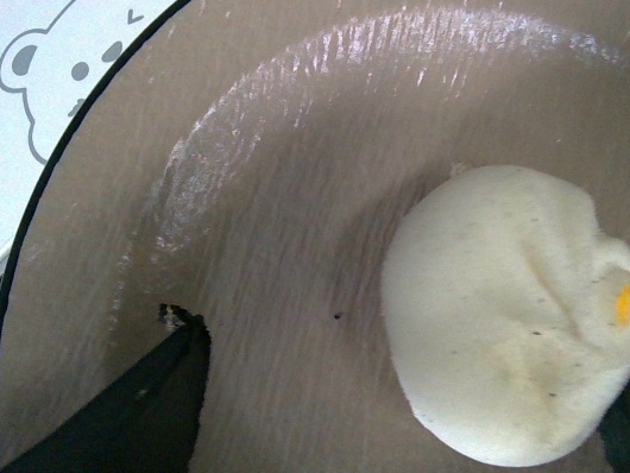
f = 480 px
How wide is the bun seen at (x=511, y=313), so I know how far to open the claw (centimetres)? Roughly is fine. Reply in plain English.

The real width of the bun seen at (x=511, y=313) is roughly 5 cm.

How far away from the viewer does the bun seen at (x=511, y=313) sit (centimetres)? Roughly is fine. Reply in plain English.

The estimated depth of the bun seen at (x=511, y=313) from the camera is 8 cm.

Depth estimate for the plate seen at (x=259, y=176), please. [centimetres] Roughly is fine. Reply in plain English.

The plate seen at (x=259, y=176) appears at a camera distance of 15 cm.

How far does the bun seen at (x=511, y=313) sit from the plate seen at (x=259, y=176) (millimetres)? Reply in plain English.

The direct distance between the plate seen at (x=259, y=176) and the bun seen at (x=511, y=313) works out to 94 mm.

